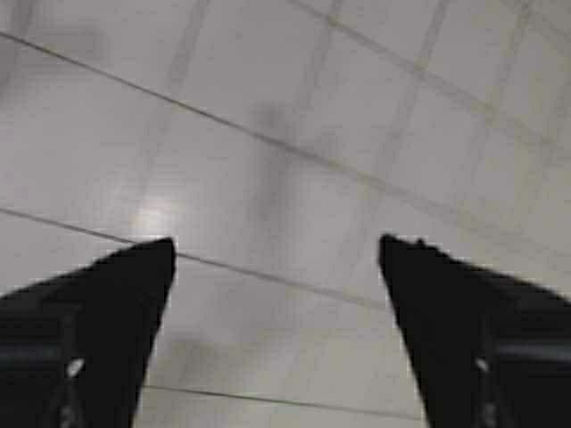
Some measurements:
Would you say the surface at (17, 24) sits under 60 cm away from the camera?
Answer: No
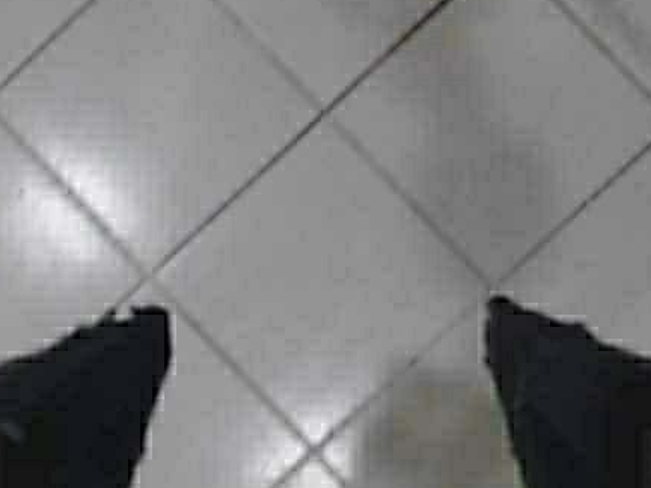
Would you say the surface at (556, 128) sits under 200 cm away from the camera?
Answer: Yes
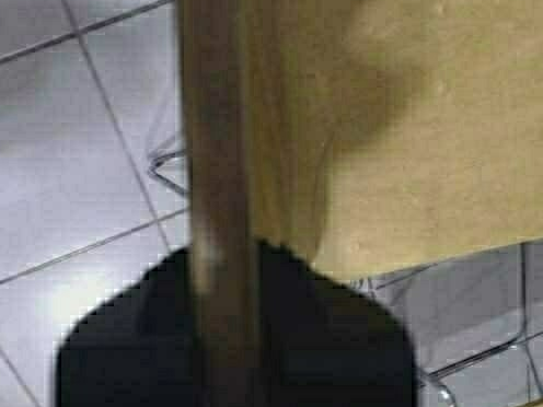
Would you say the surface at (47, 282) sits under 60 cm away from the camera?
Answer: No
